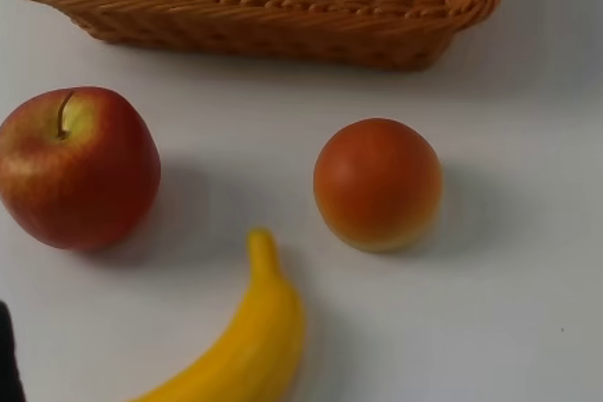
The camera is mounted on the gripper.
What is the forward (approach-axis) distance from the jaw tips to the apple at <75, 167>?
257 millimetres
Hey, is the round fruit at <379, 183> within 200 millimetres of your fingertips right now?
nope
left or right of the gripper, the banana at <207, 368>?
left
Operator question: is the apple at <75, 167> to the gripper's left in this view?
yep
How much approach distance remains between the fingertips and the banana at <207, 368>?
190 millimetres
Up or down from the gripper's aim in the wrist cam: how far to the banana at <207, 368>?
168 millimetres down
